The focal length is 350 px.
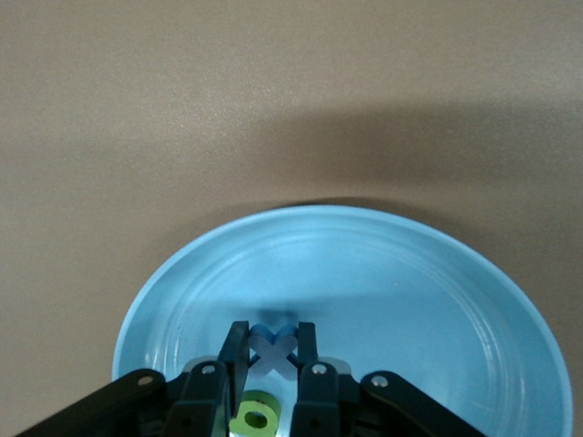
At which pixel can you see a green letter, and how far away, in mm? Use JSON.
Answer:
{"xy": [256, 414], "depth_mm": 183}

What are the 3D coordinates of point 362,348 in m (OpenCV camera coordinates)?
(0.032, 0.060, 0.169)

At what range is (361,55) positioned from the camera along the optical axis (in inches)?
5.58

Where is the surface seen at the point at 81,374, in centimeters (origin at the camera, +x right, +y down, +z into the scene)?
(-12.1, 8.7, 19.9)

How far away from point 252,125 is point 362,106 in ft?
0.155

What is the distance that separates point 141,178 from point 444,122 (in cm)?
13.7

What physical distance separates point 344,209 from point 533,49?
9.6cm

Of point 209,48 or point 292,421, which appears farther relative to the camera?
point 209,48

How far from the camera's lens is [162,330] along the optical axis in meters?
0.171

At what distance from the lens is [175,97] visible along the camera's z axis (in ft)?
0.507

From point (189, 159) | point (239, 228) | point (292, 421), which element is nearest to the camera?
point (292, 421)

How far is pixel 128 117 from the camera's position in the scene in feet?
0.522

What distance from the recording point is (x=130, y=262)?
177mm

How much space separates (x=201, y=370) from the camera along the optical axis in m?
0.117

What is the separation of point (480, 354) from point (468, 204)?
69mm

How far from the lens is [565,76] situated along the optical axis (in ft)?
0.443

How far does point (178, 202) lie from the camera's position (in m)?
0.166

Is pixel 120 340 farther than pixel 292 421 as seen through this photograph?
Yes
